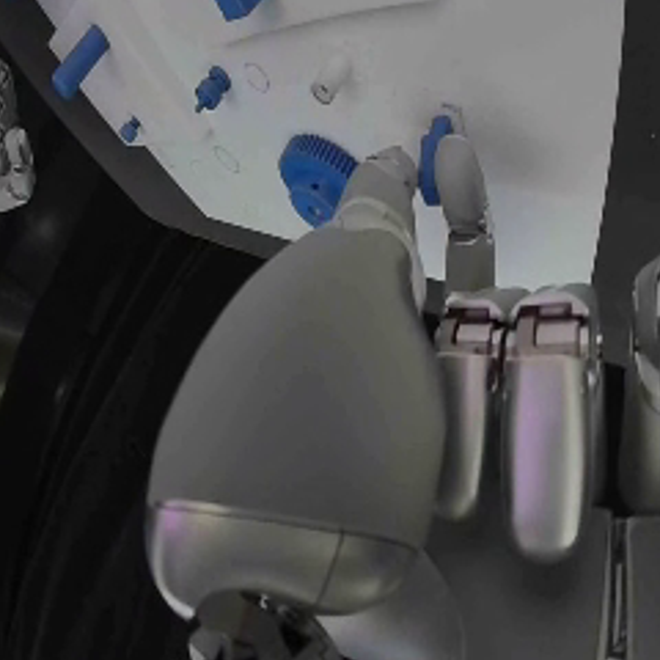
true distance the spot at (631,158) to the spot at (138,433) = 125 centimeters
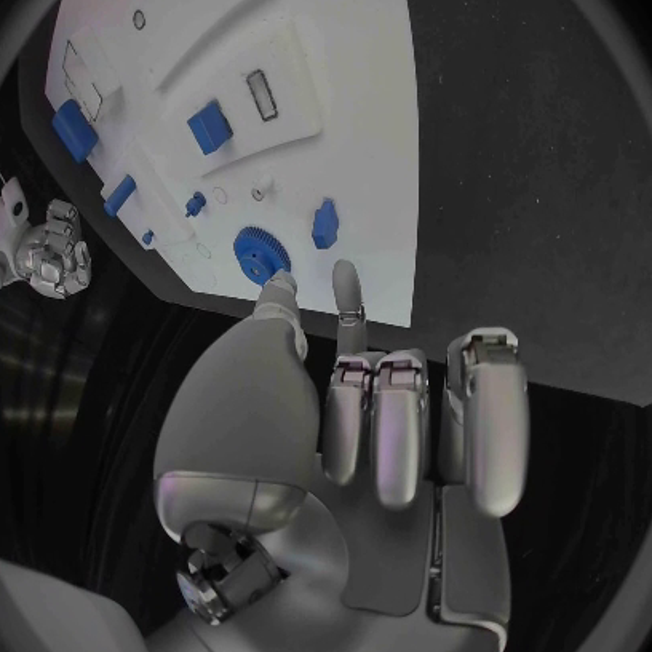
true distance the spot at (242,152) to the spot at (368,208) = 9 centimeters
